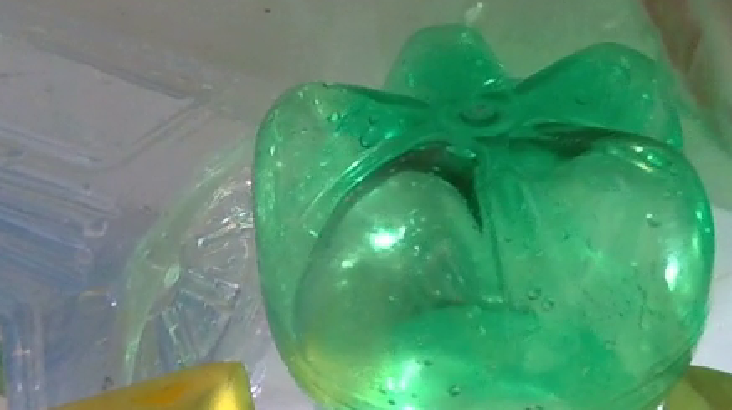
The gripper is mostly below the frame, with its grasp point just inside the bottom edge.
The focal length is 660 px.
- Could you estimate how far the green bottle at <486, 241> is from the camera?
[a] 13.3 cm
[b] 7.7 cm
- b
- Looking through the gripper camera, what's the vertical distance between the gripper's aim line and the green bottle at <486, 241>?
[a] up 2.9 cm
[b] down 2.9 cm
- a
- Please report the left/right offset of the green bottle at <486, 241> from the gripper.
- right 0.3 cm
